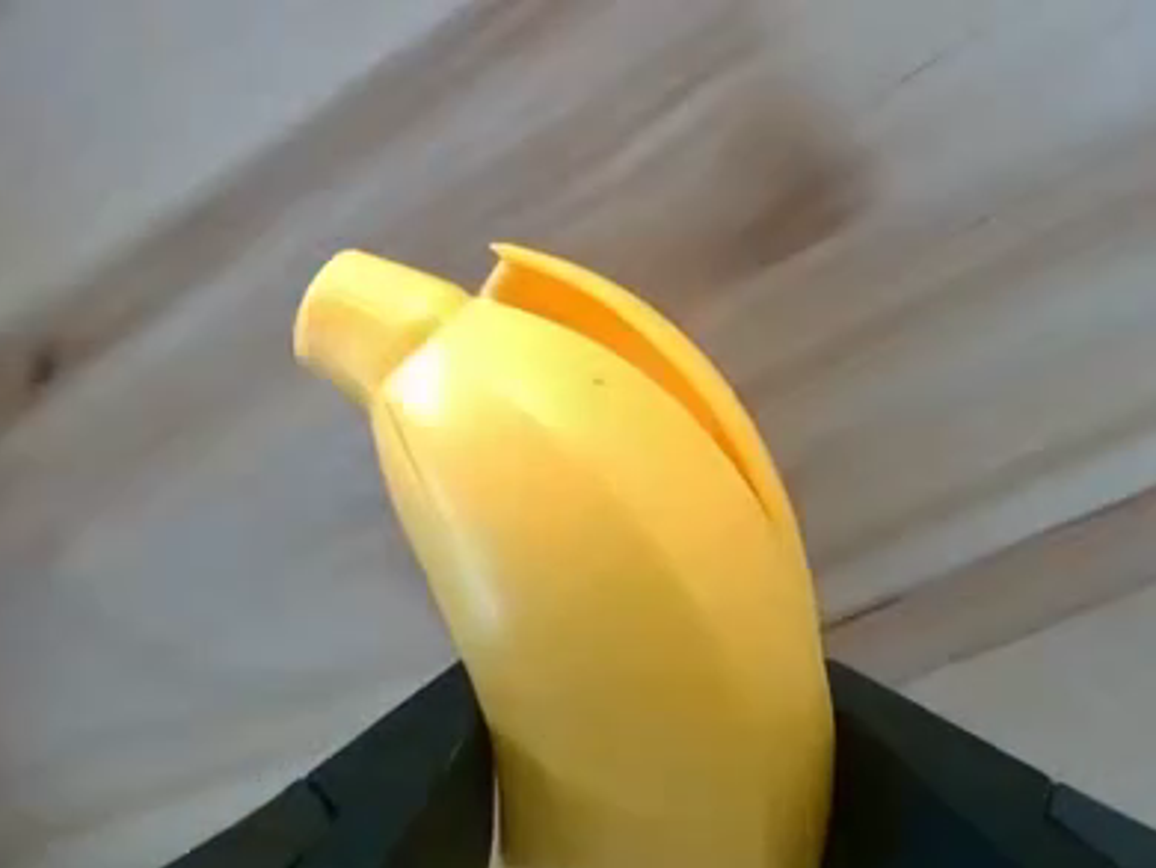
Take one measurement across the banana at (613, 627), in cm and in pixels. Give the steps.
Physical size ≈ 3.2 cm
Edges: (469, 672), (803, 570)
Size in the image = sqrt((803 - 469)^2 + (672 - 570)^2) = 349 px
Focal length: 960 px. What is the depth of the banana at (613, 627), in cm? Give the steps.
Depth = focal length * physical size / size in the image = 960 * 3.2 / 349 = 8.8 cm
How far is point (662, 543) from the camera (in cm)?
8.0
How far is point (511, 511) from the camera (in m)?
0.082
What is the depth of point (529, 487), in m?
0.081
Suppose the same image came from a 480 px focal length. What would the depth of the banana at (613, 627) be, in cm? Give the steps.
Depth = focal length * physical size / size in the image = 480 * 3.2 / 349 = 4.4 cm
